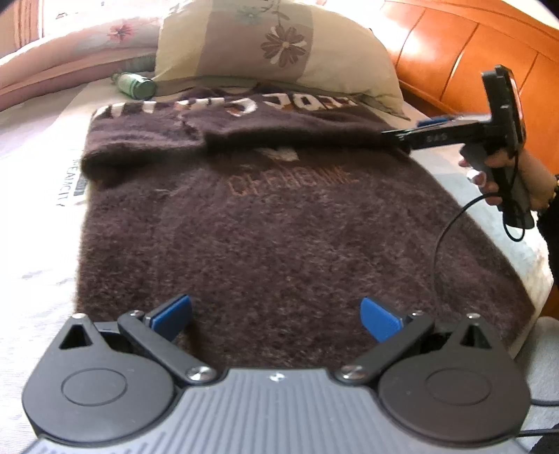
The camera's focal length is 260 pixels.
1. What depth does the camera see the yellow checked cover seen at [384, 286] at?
I can't answer that: there isn't a yellow checked cover in the photo.
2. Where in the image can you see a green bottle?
[135, 86]
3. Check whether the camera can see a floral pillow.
Yep.
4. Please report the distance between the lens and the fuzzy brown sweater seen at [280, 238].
It's about 20.4 centimeters away.
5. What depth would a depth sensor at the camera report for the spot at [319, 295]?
Its depth is about 17.4 centimeters.
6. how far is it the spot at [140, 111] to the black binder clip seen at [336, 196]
This photo doesn't show any black binder clip.
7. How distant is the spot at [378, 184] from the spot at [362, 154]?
Approximately 6.6 centimeters.
